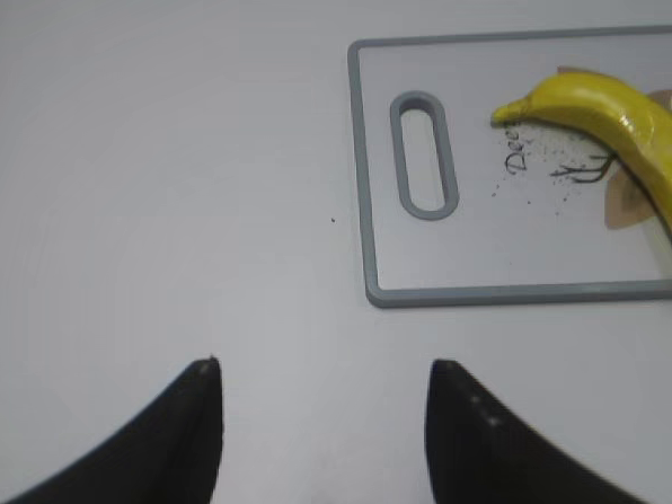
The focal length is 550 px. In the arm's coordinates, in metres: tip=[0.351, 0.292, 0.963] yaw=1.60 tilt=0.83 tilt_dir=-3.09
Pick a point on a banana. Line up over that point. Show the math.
Banana: at (595, 104)
Going straight down, the gripper lands at: (326, 488)
Error right in the image ≈ 0.178 m
Error up in the image ≈ 0.234 m
Image right, in the arm's axes = (cos(yaw), sin(yaw)) = (cos(1.60), sin(1.60)) = (-0.029, 1.000)
Image up, in the arm's axes = (-sin(yaw), cos(yaw)) = (-1.000, -0.029)
Move = error right × image right + error up × image up = 0.178 × (-0.029, 1.000) + 0.234 × (-1.000, -0.029) = (-0.239, 0.171) m
Goal = tip + move = (0.351, 0.292) + (-0.239, 0.171) = (0.112, 0.463) m
Length of the move = √((-0.239)² + 0.171²) = 0.294 m
Lined up already (within 0.02 m)? 0.294 ≥ 0.02, so no
